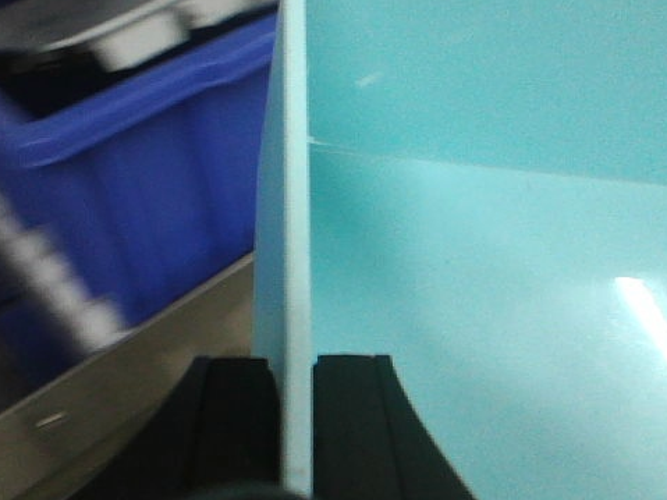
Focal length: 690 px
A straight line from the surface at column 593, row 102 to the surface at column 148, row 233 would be 10.8 inches long.
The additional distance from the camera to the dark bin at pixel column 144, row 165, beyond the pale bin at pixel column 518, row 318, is 6.3 inches.
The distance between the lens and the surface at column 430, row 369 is 8.2 inches.
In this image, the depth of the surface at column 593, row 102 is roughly 8.9 inches.
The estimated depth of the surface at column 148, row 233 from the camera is 16.4 inches.
